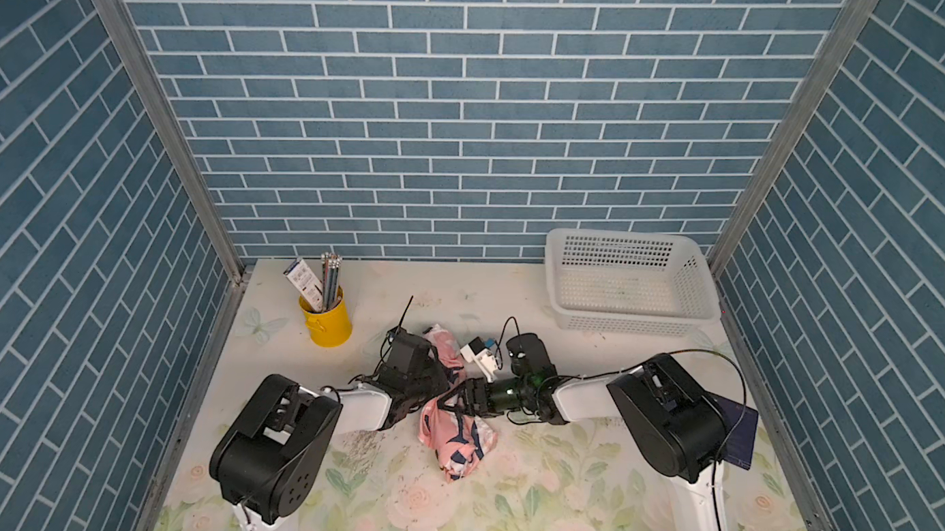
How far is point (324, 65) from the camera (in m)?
0.89
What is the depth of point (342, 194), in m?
1.10
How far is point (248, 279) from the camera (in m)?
1.22
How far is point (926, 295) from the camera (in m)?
0.71
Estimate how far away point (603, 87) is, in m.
0.92
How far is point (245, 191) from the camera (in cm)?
109.7
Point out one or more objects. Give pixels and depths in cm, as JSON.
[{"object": "yellow pen cup", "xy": [330, 327], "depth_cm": 102.3}, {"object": "pens in cup", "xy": [330, 264], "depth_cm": 100.1}, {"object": "white plastic basket", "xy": [611, 282], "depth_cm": 121.4}]
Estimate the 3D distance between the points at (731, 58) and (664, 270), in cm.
47.9
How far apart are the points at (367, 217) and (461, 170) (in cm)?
24.6
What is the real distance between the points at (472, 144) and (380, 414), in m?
0.58
